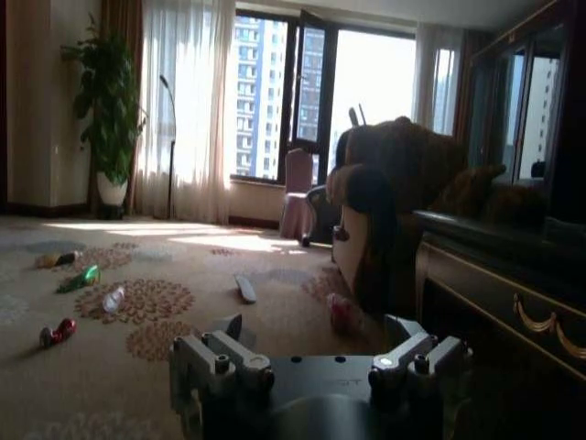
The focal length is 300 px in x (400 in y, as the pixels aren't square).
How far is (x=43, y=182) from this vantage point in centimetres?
320.5

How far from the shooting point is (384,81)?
171.97 inches

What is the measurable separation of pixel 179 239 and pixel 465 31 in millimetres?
4188

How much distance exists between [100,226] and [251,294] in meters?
2.236

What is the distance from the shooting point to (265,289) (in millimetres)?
1967

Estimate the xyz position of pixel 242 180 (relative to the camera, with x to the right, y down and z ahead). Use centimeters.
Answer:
(-79.9, -49.8, 430.2)

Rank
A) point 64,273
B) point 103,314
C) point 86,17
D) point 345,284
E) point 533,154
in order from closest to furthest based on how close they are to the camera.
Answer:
point 103,314 → point 64,273 → point 345,284 → point 533,154 → point 86,17

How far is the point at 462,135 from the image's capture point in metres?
4.028

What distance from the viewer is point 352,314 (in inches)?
58.30

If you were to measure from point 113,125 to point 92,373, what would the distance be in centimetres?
297.0

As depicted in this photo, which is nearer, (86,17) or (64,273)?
(64,273)

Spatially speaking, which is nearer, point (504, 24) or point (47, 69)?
point (47, 69)

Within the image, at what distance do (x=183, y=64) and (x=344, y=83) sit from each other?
7.456 ft

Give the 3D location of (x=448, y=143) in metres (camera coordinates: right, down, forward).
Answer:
(1.197, -0.494, 2.374)

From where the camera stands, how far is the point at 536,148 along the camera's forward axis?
2.974 m

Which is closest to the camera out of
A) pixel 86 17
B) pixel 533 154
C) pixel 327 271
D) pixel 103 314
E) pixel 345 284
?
pixel 103 314

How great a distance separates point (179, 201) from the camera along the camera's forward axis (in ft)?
13.743

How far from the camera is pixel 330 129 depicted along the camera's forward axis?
14.362 feet

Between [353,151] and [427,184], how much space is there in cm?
60.0

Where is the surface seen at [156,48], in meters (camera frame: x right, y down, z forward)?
(-1.933, -1.820, 4.041)

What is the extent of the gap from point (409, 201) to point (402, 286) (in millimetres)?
704

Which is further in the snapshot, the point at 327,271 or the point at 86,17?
the point at 86,17

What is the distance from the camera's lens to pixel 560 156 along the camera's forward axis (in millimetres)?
2605
